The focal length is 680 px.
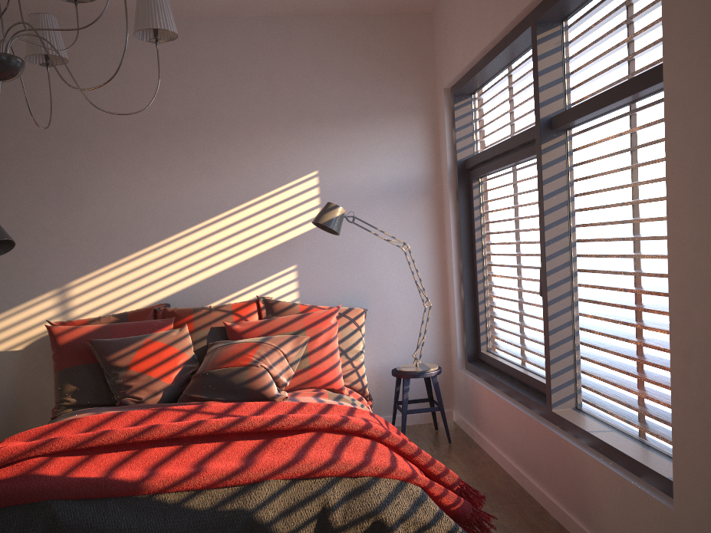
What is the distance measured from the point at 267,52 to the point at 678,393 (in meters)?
3.62

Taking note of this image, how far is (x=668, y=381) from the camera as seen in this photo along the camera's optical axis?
243 centimetres

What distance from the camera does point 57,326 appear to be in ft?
13.6

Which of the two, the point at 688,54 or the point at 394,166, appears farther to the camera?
the point at 394,166

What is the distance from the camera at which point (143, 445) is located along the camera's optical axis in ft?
9.16

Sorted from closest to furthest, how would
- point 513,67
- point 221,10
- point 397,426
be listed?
1. point 513,67
2. point 221,10
3. point 397,426

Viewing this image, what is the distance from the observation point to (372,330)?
15.9ft

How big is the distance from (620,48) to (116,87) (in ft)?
10.8

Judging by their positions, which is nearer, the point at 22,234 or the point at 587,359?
the point at 587,359

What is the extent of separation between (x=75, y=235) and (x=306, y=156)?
164 centimetres

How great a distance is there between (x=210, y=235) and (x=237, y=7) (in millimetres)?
1490

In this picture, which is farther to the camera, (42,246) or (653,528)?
(42,246)

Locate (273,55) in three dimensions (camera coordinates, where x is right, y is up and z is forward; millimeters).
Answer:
(-557, 1431, 4737)

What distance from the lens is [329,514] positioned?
2.50 m

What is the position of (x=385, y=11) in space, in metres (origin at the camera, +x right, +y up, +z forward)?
(0.21, 1.75, 4.77)

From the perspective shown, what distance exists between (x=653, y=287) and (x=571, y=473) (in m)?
0.94

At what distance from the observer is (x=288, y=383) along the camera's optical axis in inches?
153

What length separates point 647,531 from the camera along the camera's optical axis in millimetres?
2287

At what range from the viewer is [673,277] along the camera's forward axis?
6.80ft

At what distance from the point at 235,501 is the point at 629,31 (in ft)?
7.56

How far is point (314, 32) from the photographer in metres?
4.77

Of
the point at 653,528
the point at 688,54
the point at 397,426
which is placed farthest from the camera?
the point at 397,426

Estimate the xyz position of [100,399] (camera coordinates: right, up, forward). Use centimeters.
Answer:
(-146, -76, 388)
